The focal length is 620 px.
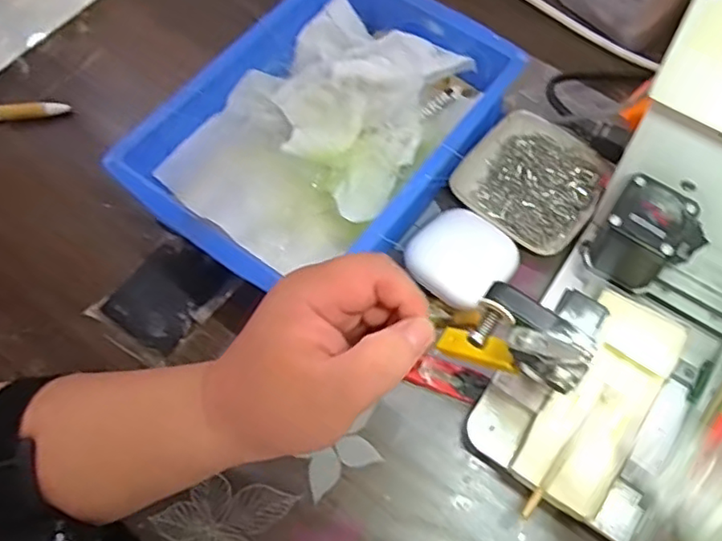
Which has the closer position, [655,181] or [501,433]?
[655,181]

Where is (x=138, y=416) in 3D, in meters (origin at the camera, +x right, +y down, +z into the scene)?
(-0.099, 0.066, 0.304)

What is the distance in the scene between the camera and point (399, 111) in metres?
0.44

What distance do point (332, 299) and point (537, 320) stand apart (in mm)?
98

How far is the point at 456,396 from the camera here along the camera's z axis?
400 millimetres

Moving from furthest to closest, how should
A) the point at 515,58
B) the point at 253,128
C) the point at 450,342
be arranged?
the point at 253,128 > the point at 515,58 > the point at 450,342

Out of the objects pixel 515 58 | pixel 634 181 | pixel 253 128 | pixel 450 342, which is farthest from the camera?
pixel 253 128

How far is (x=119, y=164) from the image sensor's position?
421 millimetres

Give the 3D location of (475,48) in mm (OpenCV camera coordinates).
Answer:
(86, -163, 437)

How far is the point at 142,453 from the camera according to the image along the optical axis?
0.30 meters

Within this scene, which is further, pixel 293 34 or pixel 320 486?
pixel 293 34

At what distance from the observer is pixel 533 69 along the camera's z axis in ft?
1.62

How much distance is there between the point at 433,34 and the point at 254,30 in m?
0.13

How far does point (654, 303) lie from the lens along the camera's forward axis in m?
0.36

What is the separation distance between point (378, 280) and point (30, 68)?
0.46 meters

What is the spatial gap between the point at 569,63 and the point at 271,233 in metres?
0.30

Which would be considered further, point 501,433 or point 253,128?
point 253,128

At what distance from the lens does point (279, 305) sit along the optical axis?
0.27m

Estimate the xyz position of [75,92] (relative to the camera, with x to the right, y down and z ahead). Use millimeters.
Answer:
(-242, -155, 561)

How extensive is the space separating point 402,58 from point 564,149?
0.14 m

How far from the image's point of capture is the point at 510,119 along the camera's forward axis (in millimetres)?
461

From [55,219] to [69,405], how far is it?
22.9 cm

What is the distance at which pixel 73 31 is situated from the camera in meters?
0.58
